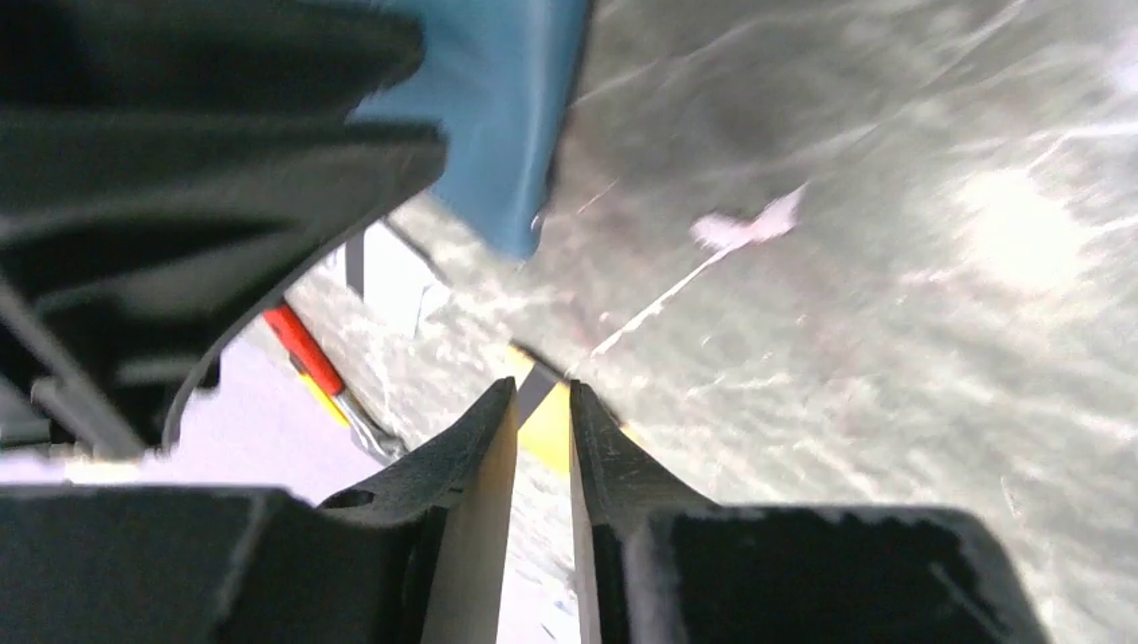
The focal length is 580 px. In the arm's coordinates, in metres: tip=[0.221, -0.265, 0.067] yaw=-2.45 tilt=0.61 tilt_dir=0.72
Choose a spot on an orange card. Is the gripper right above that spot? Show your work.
Orange card: pixel (549, 427)
Spot straight below the gripper: (649, 270)
Offset right in the image ≈ -0.038 m
Offset up in the image ≈ -0.132 m
Image right, in the arm's axes = (cos(yaw), sin(yaw)) = (cos(-2.45), sin(-2.45)) = (-0.770, -0.638)
Image up, in the arm's axes = (-sin(yaw), cos(yaw)) = (0.638, -0.770)
Move = offset right · image right + offset up · image up = -0.038 · (-0.770, -0.638) + (-0.132) · (0.638, -0.770) = (-0.055, 0.126) m
Goal = tip + move = (0.221, -0.265) + (-0.055, 0.126) = (0.166, -0.139) m
Length of the move = √((-0.055)² + 0.126²) = 0.137 m
Lined up (within 0.02 m)? 0.137 ≥ 0.02, so no
